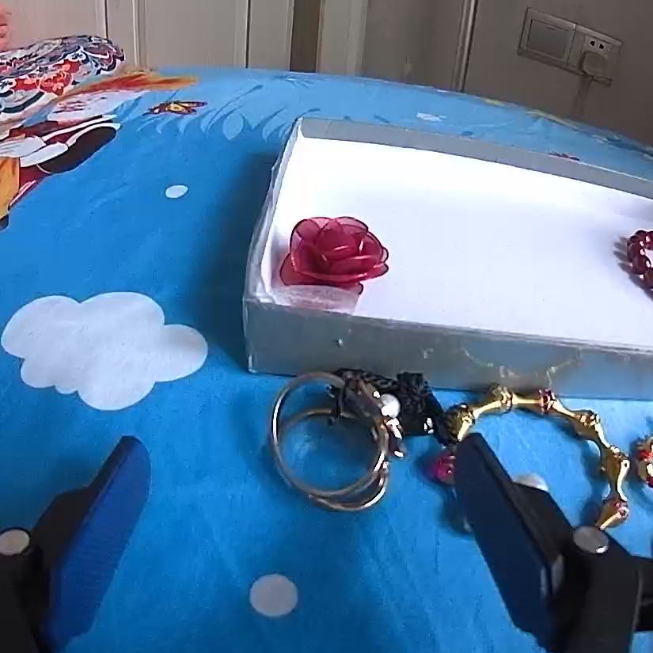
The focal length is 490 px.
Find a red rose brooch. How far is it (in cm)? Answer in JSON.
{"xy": [332, 252], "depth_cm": 18.8}
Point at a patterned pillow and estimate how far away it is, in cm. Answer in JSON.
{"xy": [7, 85], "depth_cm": 51.2}
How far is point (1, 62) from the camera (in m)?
0.603
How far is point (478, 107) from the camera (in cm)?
42.4
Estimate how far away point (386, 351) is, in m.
0.157
